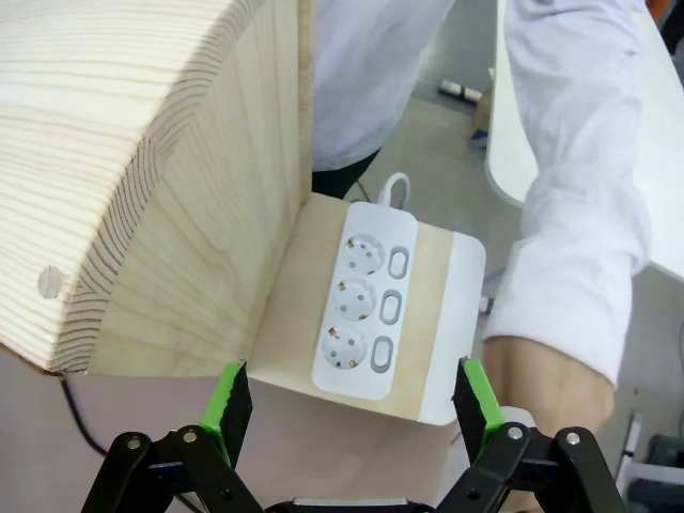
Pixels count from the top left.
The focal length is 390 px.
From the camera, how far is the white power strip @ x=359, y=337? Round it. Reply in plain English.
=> Depth: 13 inches.
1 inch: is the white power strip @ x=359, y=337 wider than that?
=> Yes
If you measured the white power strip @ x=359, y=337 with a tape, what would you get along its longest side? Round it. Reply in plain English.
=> around 7 inches
